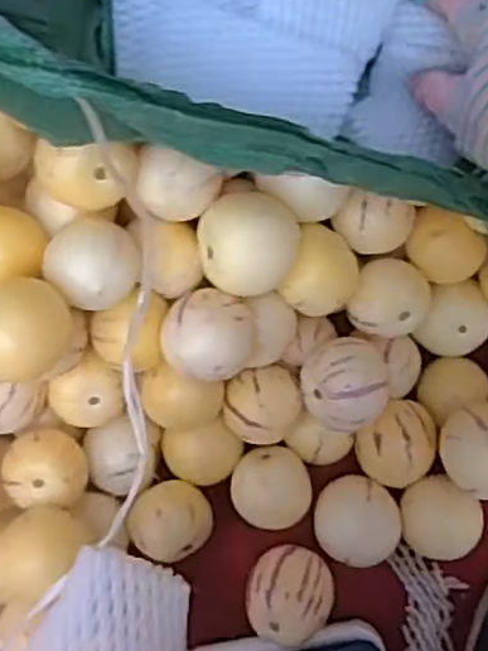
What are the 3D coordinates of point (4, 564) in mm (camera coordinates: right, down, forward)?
(-142, 139, 476)

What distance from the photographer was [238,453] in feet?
1.778

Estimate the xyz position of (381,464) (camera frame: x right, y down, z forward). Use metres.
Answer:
(0.089, 0.089, 0.534)

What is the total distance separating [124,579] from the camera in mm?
328

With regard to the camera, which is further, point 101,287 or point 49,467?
point 49,467

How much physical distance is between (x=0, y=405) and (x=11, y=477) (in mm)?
47

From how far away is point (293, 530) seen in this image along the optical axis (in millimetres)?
543

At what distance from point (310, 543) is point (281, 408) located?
0.318 ft

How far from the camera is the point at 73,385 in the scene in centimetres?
50.4

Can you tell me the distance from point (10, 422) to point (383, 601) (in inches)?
10.63

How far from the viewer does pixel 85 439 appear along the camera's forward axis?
21.17 inches

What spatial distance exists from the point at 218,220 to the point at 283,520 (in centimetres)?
20.8

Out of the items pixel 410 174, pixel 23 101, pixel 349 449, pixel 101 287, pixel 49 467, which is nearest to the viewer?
pixel 23 101

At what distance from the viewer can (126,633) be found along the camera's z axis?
1.064ft

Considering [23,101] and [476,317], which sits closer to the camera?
[23,101]

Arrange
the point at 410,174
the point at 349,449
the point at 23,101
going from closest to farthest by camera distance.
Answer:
the point at 23,101
the point at 410,174
the point at 349,449

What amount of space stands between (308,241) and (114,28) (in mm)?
178

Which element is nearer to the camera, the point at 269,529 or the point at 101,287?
the point at 101,287

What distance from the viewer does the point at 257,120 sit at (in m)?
0.329

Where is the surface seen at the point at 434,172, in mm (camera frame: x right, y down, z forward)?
(87, -71, 369)

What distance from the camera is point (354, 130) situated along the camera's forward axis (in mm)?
429

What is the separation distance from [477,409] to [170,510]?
20.4cm

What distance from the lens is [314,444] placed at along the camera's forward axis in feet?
1.783
